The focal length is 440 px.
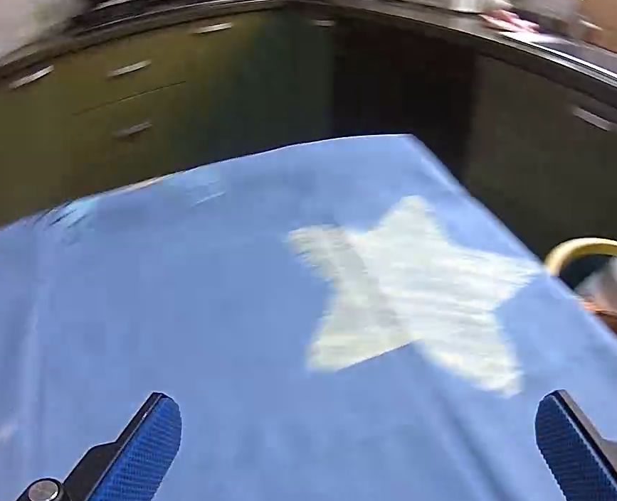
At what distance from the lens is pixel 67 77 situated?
3.860ft

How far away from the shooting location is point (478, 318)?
0.30 m

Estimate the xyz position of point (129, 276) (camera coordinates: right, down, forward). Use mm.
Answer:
(-150, 19, 344)

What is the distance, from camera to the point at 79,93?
4.036ft

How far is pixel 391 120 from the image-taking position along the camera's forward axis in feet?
3.99

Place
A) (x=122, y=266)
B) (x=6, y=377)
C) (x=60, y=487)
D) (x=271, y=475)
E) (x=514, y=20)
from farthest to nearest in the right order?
(x=514, y=20) → (x=122, y=266) → (x=6, y=377) → (x=271, y=475) → (x=60, y=487)

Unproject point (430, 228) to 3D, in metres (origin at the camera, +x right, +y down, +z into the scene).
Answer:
(0.110, -0.021, 0.386)

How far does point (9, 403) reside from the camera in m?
0.24

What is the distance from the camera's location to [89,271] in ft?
1.14

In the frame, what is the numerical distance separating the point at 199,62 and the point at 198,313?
4.363 ft

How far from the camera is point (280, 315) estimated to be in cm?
30.9

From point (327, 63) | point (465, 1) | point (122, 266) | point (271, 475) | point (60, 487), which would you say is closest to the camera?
point (60, 487)

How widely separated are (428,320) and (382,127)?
1.07 meters

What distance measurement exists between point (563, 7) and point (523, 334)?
4.213ft

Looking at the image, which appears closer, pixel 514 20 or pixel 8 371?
pixel 8 371

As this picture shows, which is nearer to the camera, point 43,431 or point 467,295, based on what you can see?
point 43,431

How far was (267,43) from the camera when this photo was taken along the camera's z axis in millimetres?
1486

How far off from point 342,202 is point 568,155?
0.62 metres

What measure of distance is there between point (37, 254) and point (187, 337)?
0.20m

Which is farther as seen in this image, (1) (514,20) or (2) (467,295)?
(1) (514,20)

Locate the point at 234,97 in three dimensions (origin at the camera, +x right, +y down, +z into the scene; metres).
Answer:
(-0.282, -0.570, 1.546)

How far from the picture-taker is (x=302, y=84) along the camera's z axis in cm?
157.4

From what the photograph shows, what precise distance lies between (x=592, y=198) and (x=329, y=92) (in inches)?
37.79
